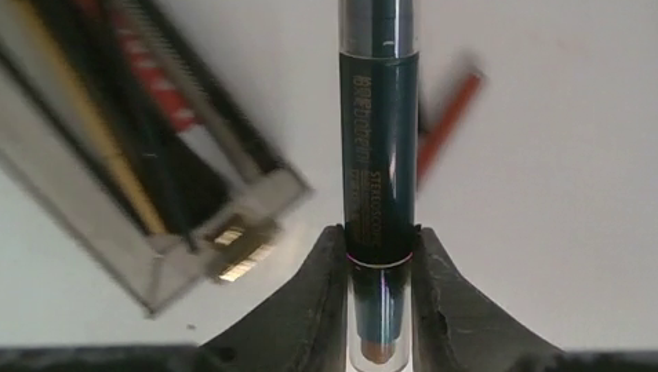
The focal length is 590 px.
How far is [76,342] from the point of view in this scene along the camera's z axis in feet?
0.973

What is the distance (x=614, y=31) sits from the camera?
12.35 inches

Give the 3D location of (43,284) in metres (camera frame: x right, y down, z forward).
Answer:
(-0.131, 0.045, 0.288)

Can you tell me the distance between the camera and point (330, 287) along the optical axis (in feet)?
0.338

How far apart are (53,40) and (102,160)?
55mm

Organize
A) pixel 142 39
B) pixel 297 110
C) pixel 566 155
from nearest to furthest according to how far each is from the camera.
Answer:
1. pixel 142 39
2. pixel 297 110
3. pixel 566 155

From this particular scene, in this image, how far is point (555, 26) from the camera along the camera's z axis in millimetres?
307

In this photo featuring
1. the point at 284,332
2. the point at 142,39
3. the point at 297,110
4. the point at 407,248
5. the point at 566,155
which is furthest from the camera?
the point at 566,155

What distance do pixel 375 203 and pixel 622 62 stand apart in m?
0.257

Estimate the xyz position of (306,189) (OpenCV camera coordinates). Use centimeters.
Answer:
(-1.0, 0.2, 30.1)

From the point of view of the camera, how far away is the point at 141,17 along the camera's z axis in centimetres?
26.4

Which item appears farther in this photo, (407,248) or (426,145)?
(426,145)

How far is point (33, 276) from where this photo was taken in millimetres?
287

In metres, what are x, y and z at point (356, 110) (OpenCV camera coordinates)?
(0.006, -0.015, 0.121)

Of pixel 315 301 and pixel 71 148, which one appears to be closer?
pixel 315 301

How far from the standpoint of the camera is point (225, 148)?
28.1cm

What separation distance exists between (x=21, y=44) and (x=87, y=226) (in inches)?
3.33

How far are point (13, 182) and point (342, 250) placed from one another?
20.7cm

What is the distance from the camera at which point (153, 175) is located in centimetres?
27.6

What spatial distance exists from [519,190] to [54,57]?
23.8 centimetres

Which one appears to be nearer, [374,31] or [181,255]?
[374,31]

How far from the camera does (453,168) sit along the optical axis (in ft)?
1.026

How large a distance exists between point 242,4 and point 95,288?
15.1cm
